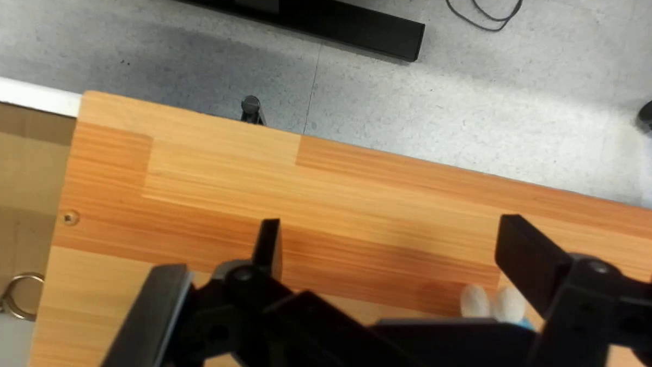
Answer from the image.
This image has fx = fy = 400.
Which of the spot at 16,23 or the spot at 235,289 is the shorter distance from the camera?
spot at 235,289
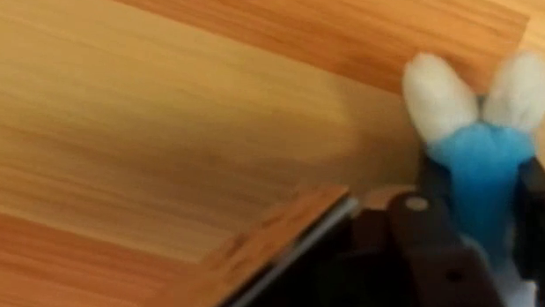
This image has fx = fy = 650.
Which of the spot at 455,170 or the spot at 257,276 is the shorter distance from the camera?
spot at 257,276
